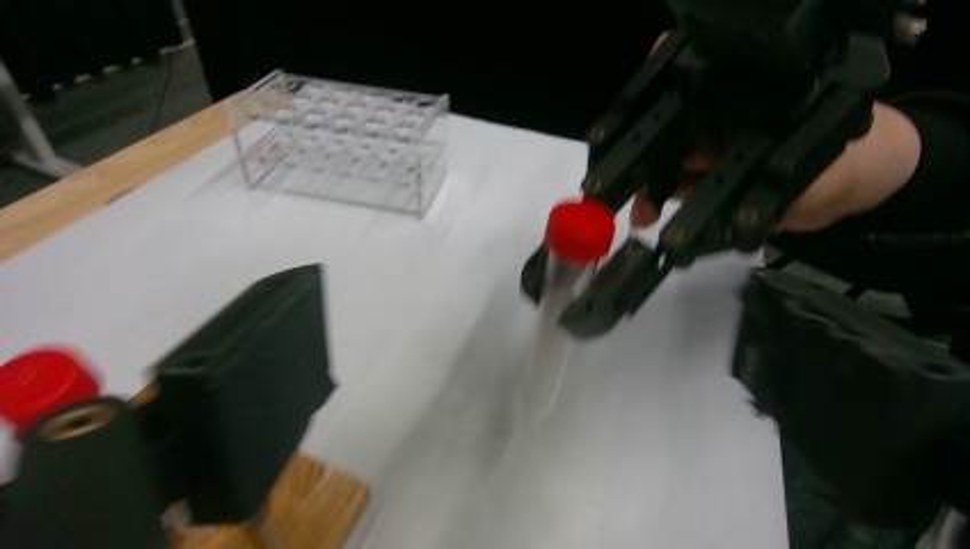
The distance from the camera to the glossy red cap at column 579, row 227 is 15.5 centimetres.
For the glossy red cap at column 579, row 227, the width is 2.1 centimetres.
